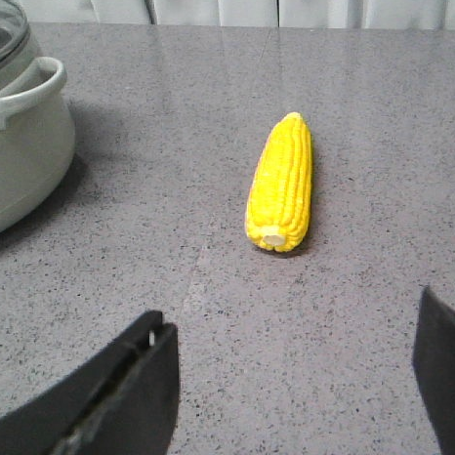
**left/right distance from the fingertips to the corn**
Left 0.8 cm.

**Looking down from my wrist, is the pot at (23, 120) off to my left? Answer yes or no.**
Yes.

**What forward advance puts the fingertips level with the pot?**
~27.4 cm.

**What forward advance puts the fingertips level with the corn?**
~25.4 cm.

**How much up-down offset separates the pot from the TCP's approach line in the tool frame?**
Up 0.4 cm.

